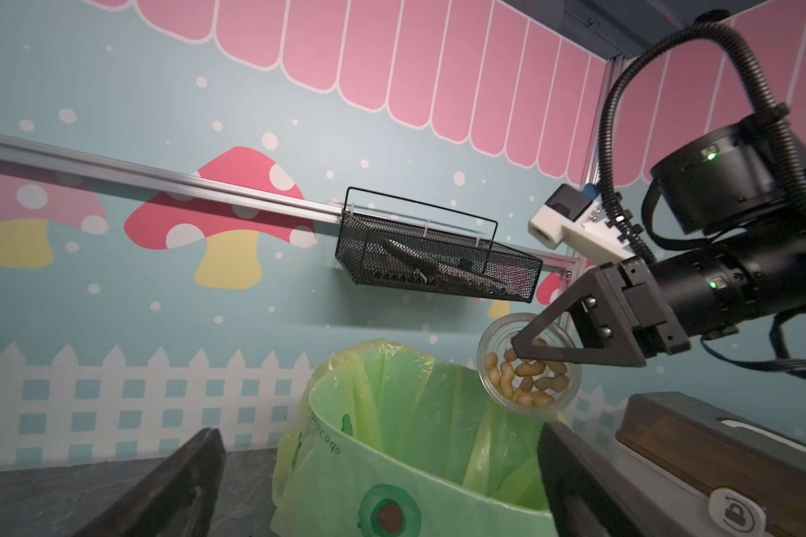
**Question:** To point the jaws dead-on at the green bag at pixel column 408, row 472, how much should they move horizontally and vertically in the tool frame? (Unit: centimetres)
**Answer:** That's 1.9 cm right and 9.7 cm down.

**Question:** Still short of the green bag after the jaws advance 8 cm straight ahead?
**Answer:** no

